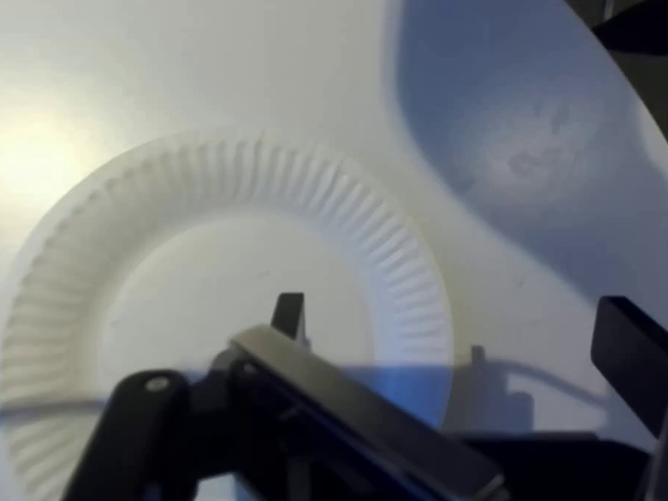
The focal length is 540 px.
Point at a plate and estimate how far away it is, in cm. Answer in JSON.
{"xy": [230, 217], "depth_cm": 28.2}
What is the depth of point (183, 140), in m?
0.27
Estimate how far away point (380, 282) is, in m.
0.30
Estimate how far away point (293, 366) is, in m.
0.11
